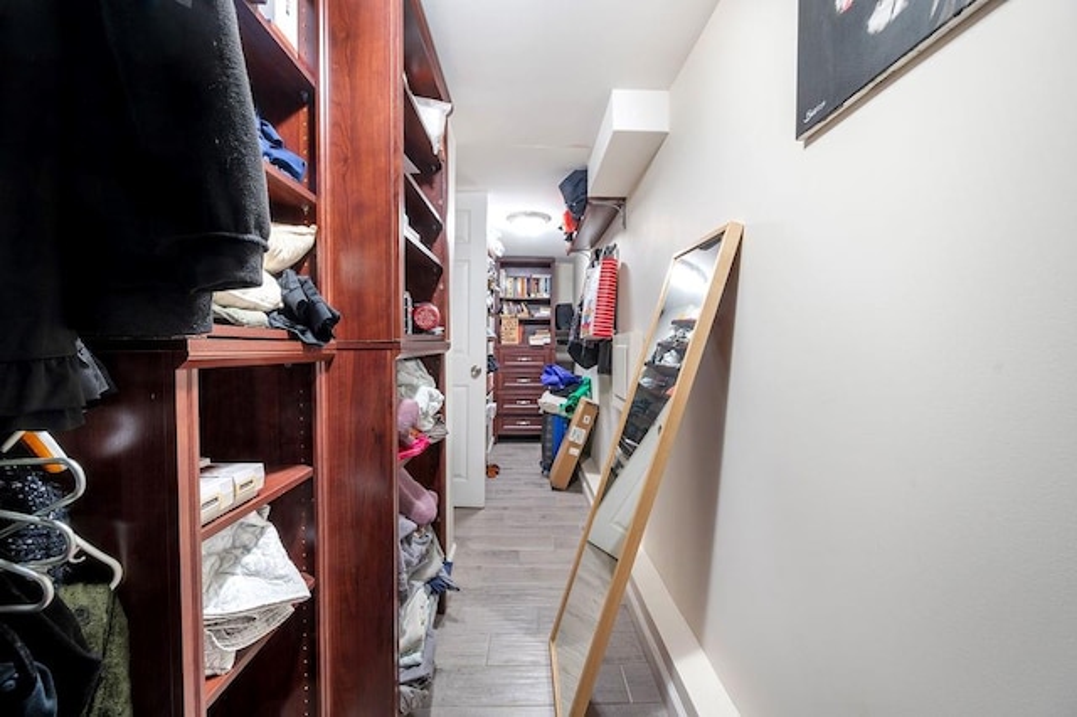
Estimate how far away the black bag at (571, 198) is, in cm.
285.2
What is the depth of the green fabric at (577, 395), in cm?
385.4
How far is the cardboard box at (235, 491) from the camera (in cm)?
81.1
